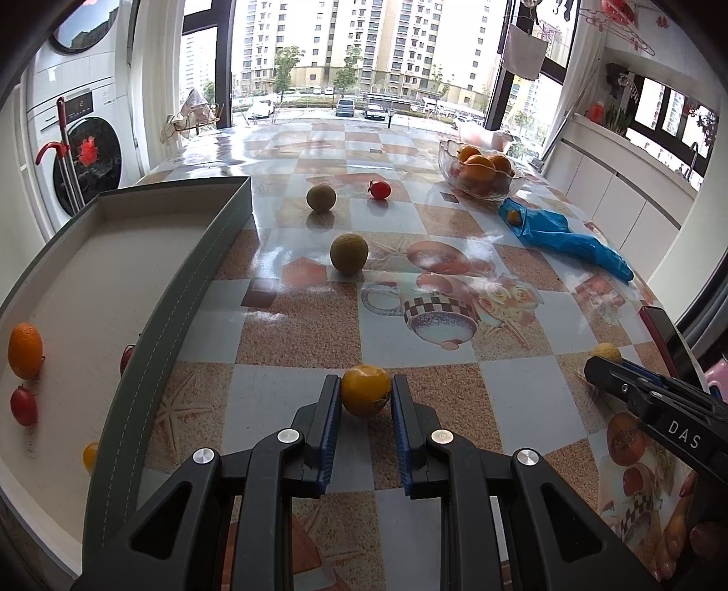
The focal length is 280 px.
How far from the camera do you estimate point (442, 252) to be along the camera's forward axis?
8.72 inches

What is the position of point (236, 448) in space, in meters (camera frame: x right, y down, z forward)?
(-0.057, 0.060, 0.104)

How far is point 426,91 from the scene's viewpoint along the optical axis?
2.36m

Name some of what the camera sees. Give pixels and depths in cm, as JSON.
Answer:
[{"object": "orange fruit", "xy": [365, 391], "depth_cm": 11.0}, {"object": "counter", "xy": [455, 364], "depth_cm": 15.0}, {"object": "bench", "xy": [455, 273], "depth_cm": 20.6}, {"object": "grey tray", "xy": [182, 309], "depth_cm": 13.1}]

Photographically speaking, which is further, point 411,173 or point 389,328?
point 411,173

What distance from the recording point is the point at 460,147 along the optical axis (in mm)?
350

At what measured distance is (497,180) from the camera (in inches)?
11.24

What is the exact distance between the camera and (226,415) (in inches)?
4.45

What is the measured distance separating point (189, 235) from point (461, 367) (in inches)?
9.08

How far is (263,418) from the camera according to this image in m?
0.12

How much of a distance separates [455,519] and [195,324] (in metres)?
0.16

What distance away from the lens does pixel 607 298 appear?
22.4 cm

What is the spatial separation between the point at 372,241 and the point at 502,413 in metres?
0.16

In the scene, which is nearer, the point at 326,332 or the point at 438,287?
the point at 326,332

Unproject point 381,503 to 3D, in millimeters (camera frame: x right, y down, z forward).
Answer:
(6, 79, 96)

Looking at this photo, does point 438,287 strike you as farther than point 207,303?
Yes

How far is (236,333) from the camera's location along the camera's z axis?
145mm

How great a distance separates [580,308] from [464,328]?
13.9 centimetres
